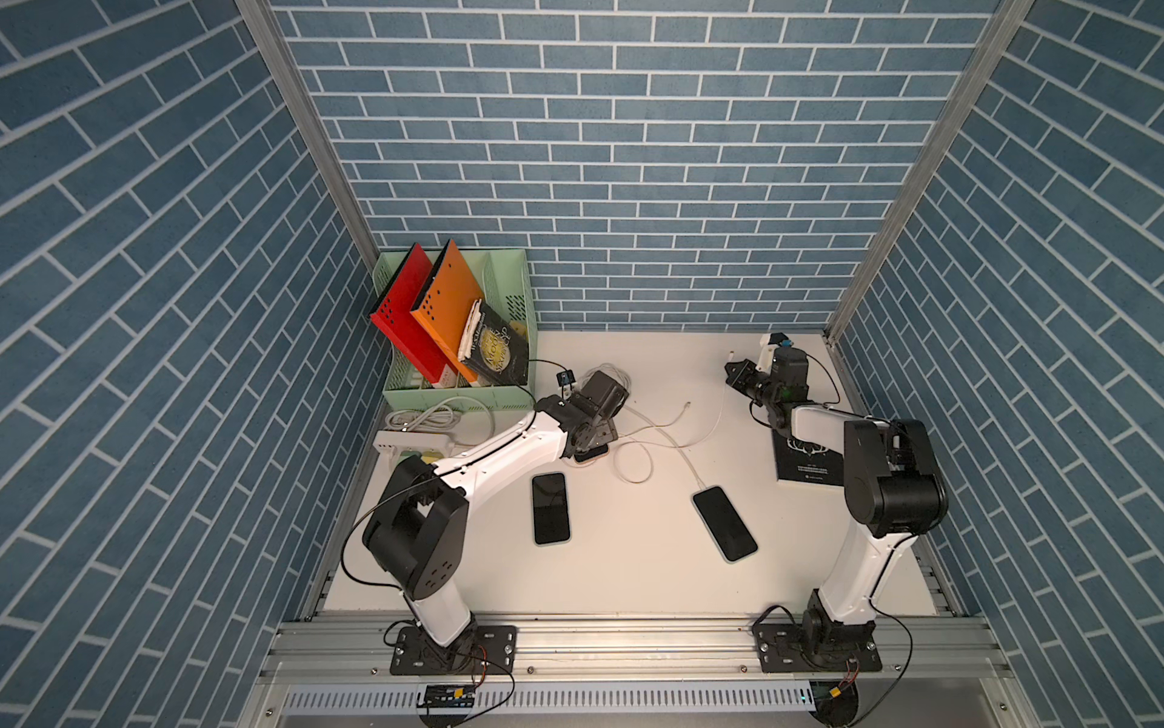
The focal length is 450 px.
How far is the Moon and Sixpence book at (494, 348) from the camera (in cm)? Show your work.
Physical span ~ 17.8 cm
Edges: (494, 309), (494, 387)
Span in the image = 387 - 309 = 78 px
Distance from the camera = focal length * physical span / span in the image = 450 * 17.8 / 78 = 102.7 cm
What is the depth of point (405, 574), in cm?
45.7
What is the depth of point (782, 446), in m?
0.999
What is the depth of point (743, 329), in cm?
126.9
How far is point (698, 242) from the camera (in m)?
1.049
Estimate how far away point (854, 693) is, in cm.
72.4
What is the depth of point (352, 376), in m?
1.000
